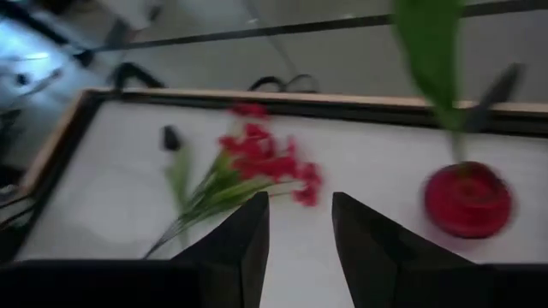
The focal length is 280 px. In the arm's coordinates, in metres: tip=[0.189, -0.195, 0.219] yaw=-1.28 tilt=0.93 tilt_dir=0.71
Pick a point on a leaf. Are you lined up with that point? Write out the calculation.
Leaf: pixel (497, 95)
Where the gripper would land if it went straight down: (390, 260)
Error right in the picture ≈ 0.131 m
Error up in the picture ≈ 0.145 m
Picture right, in the arm's axes = (cos(yaw), sin(yaw)) = (cos(-1.28), sin(-1.28)) = (0.287, -0.958)
Picture up, in the arm's axes = (-sin(yaw), cos(yaw)) = (0.958, 0.287)
Move = error right · picture right + error up · picture up = 0.131 · (0.287, -0.958) + 0.145 · (0.958, 0.287) = (0.177, -0.084) m
Target = tip + move = (0.189, -0.195) + (0.177, -0.084) = (0.366, -0.279) m
Distance to move = √(0.177² + (-0.084)²) = 0.196 m
Lined up (within 0.02 m)? 0.196 ≥ 0.02, so no
